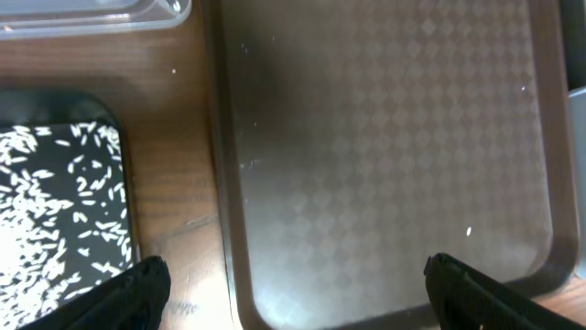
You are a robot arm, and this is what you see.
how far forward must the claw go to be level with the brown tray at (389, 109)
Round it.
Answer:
Looks like 15 centimetres.
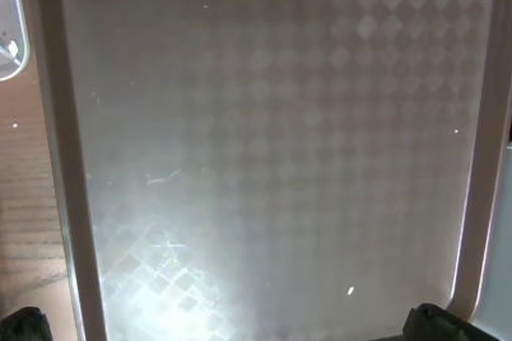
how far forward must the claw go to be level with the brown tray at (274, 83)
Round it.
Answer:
Looks like 19 centimetres.
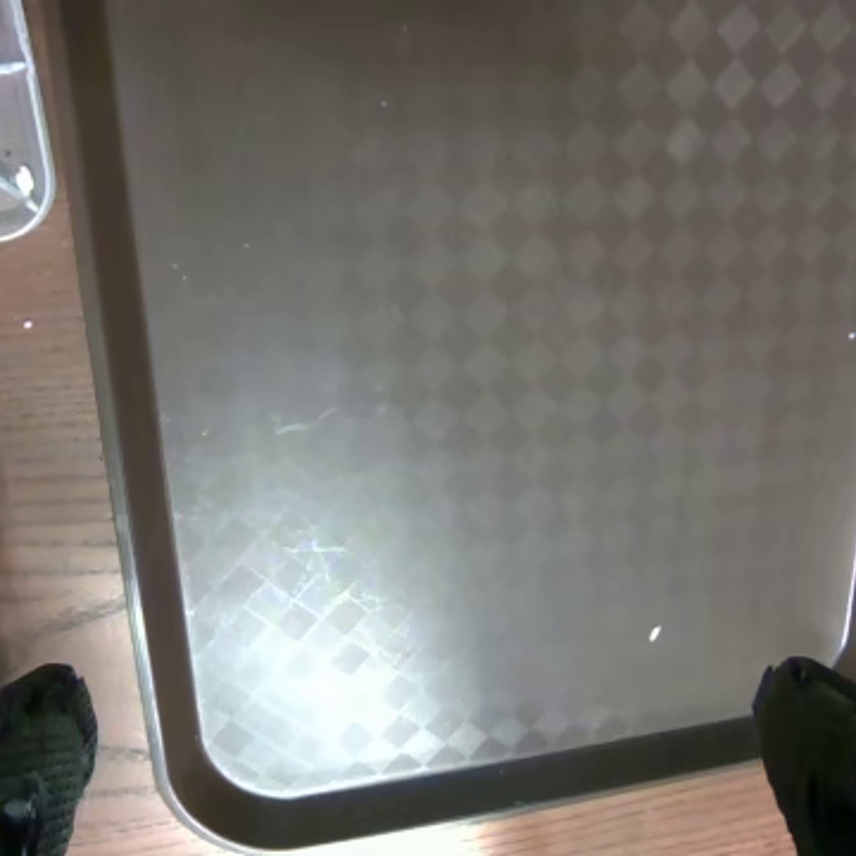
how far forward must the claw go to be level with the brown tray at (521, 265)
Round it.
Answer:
Looks like 19 centimetres.
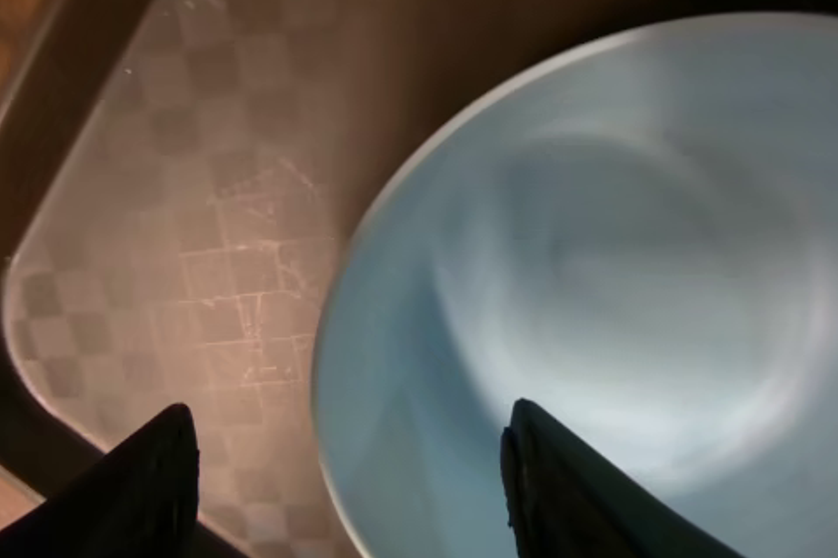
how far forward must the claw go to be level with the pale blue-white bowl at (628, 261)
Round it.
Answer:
Looks like 4 centimetres.
